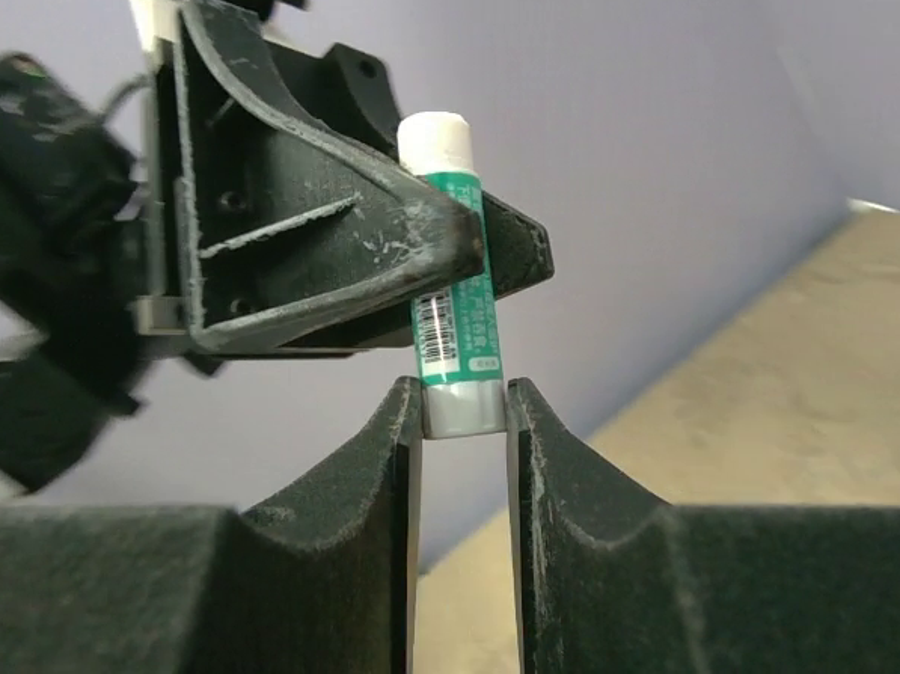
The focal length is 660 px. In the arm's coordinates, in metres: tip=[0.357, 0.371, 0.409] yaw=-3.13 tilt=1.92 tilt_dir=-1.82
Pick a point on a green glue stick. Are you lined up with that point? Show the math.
Green glue stick: at (454, 312)
Going straight down, the gripper lands at: (465, 436)
Gap right in the picture ≈ 0.015 m
Gap up in the picture ≈ 0.005 m
Picture right, in the arm's axes = (cos(yaw), sin(yaw)) = (cos(-3.13), sin(-3.13)) = (-1.000, -0.012)
Picture up, in the arm's axes = (-sin(yaw), cos(yaw)) = (0.012, -1.000)
Move = gap right × picture right + gap up × picture up = 0.015 × (-1.000, -0.012) + 0.005 × (0.012, -1.000) = (-0.015, -0.005) m
Target = tip + move = (0.357, 0.371) + (-0.015, -0.005) = (0.342, 0.366) m
Distance to move = √((-0.015)² + (-0.005)²) = 0.016 m
Lined up (within 0.02 m)? 0.016 < 0.02, so yes
